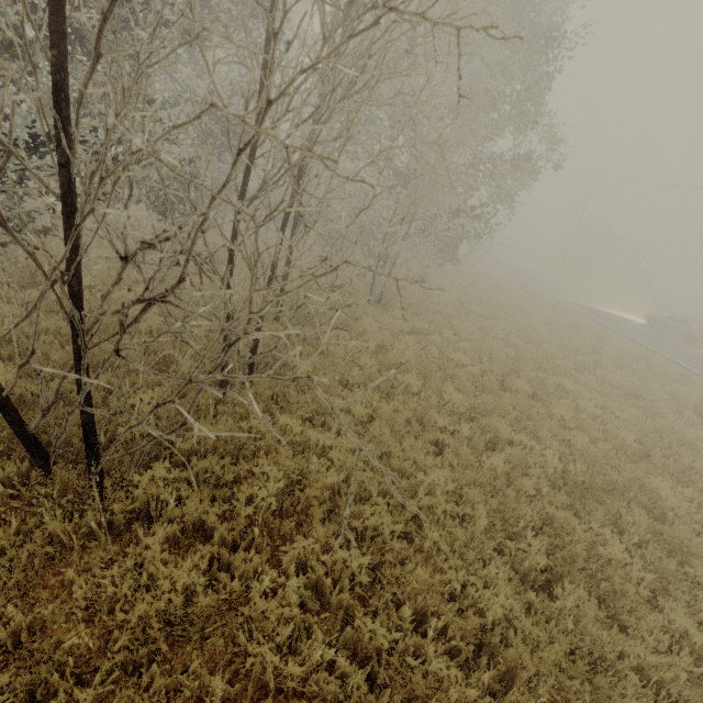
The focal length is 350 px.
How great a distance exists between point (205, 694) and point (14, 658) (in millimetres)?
1681

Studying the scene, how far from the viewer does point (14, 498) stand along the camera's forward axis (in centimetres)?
427

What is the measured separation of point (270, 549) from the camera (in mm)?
4434

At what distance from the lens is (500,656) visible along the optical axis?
3611mm

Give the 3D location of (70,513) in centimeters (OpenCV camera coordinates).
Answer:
(-336, 194, 421)

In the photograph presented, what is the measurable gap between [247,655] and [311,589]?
2.83 feet

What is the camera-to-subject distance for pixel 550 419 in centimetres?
893

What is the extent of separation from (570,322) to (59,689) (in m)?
21.9

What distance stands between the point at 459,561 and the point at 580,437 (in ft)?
16.8

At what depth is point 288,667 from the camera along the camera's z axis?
312 centimetres

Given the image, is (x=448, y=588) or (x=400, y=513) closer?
(x=448, y=588)

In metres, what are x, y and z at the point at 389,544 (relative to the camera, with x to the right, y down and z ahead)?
(0.47, 2.39, 4.35)

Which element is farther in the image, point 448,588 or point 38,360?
point 38,360

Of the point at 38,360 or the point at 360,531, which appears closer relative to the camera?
the point at 360,531

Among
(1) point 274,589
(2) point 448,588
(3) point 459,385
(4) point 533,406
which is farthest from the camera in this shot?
(4) point 533,406

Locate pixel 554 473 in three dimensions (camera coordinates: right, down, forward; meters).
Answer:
(3.78, 2.28, 6.55)

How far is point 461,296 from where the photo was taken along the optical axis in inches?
755

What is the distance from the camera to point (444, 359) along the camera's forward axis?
34.0ft

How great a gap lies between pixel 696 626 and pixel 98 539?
25.1 ft

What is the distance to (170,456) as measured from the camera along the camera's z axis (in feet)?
17.6

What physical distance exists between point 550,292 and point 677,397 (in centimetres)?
1828

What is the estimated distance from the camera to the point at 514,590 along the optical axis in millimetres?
4555

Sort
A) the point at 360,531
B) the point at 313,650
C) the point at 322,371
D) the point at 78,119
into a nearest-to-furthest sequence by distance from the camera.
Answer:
the point at 78,119
the point at 313,650
the point at 360,531
the point at 322,371
